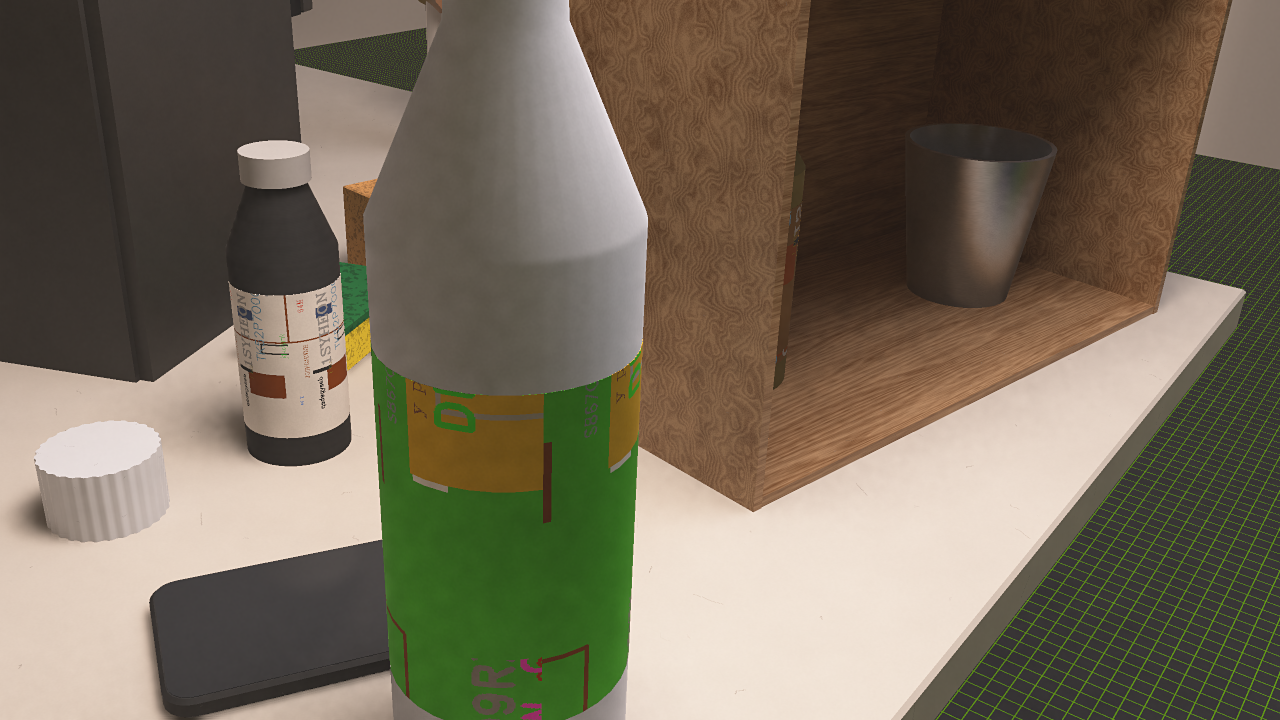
Q1. how far is it the cup near <970, 209> to the bottle near <287, 311>
(in centimeters) Roughly is fine.
A1. Roughly 41 cm.

Q2. how far is it pixel <500, 626> to the cap near <102, 480>
(in centimeters) Roughly is fine.
A2. Roughly 24 cm.

Q3. how far is it pixel <877, 412> to pixel <764, 91>
(in centimeters) Roughly is fine.
A3. Roughly 21 cm.

Q4. how far is it pixel <360, 227> to pixel <714, 258>
(in centimeters) Roughly is fine.
A4. Roughly 31 cm.

Q5. how far is it pixel <786, 672> to pixel <447, 57>
(in centimeters) Roughly is fine.
A5. Roughly 26 cm.

Q6. Who's farther from the camera here, the cup near <970, 209> or the cap near <102, 480>?
A6. The cup.

